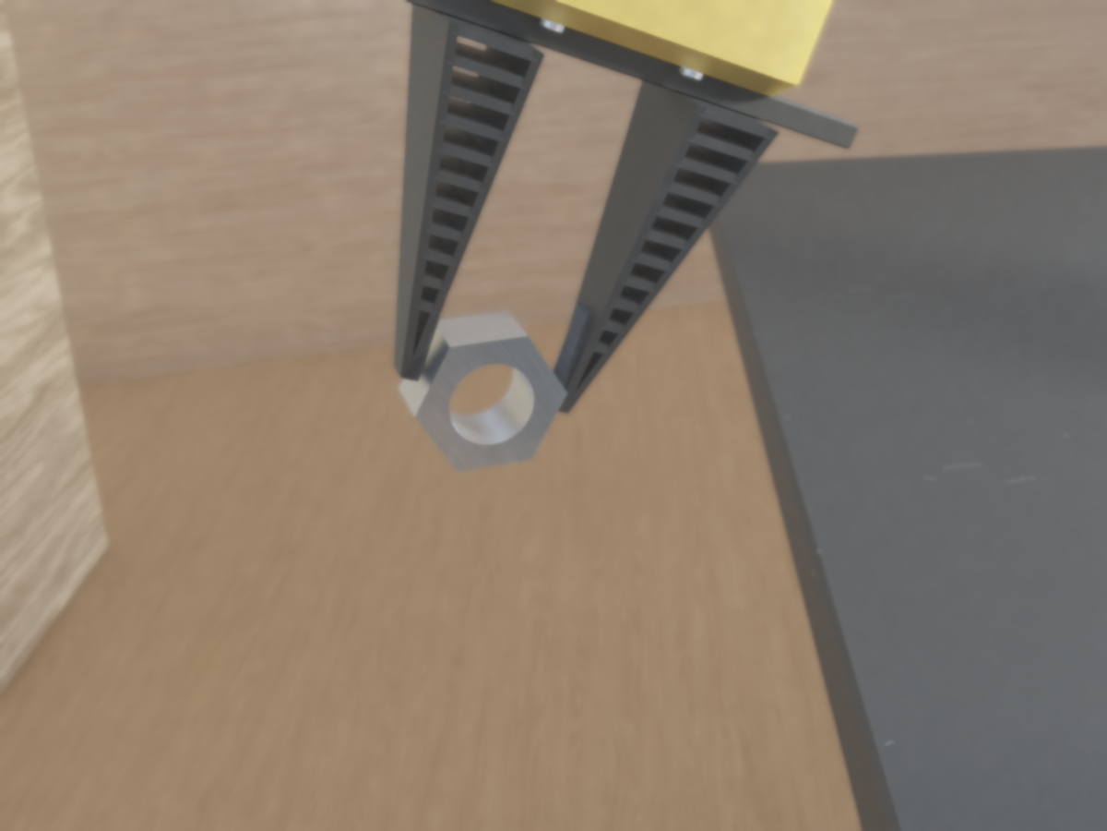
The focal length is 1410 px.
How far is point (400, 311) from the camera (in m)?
0.32
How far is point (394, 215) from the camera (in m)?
2.64
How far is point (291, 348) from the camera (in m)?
2.67
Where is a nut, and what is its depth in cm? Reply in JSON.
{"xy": [505, 421], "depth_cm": 33.9}
